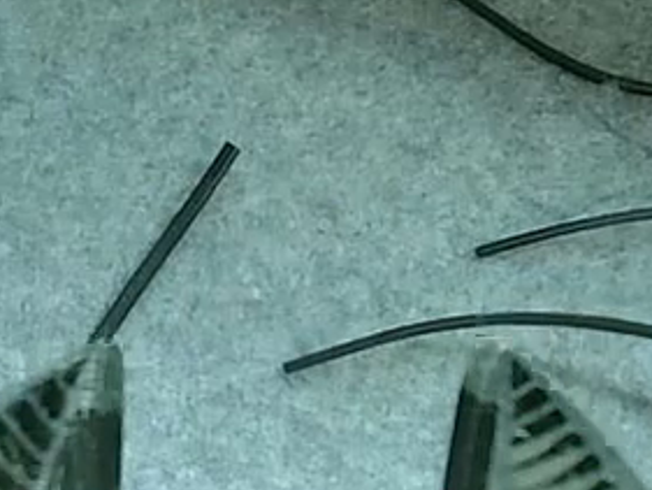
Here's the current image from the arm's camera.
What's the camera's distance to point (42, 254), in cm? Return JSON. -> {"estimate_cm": 31.0}
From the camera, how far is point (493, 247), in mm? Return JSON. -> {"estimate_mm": 323}
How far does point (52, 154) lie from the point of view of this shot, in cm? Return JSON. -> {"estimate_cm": 32.1}
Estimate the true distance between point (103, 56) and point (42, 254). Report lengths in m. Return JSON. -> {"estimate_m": 0.070}
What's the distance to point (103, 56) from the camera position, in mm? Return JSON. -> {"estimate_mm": 334}
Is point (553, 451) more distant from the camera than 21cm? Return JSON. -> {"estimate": false}
